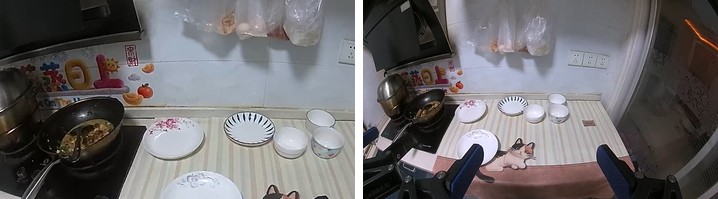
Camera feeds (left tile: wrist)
breadth of the pink-flowered plate at (173, 138):
22.5 cm
the stove at (63, 172)-the blue-striped plate at (249, 129) closer to camera:
the stove
